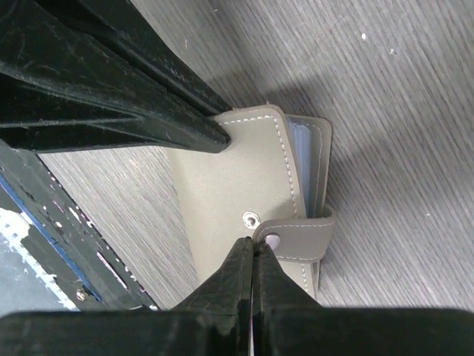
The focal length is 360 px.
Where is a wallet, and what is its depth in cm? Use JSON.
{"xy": [250, 188], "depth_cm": 15.5}
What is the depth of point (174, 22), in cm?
16.1
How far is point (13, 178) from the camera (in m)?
0.283
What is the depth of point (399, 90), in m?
0.137
